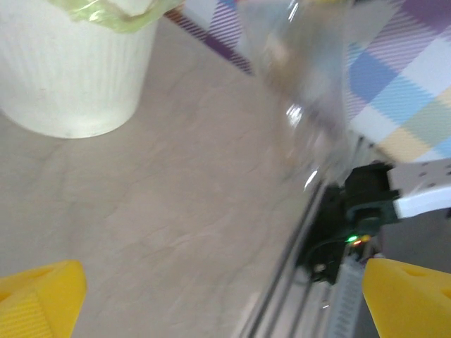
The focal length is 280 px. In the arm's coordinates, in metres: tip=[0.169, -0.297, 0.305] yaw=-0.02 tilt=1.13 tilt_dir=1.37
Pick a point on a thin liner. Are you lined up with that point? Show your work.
Thin liner: pixel (127, 18)
Going straight down, the gripper lands: below the image
Gap right in the image ~ -0.080 m
Gap up in the image ~ 0.276 m
Image right, in the arm's axes = (cos(yaw), sin(yaw)) = (cos(-0.02), sin(-0.02)) = (1.000, -0.020)
Image up, in the arm's axes = (-sin(yaw), cos(yaw)) = (0.020, 1.000)
Move = gap right * image right + gap up * image up = -0.080 * (1.000, -0.020) + 0.276 * (0.020, 1.000) = (-0.074, 0.278) m
Goal = tip + move = (0.169, -0.297) + (-0.074, 0.278) = (0.095, -0.019) m
Distance to move = sqrt((-0.074)**2 + 0.278**2) = 0.288 m
Lined up (within 0.02 m)? 0.288 >= 0.02, so no
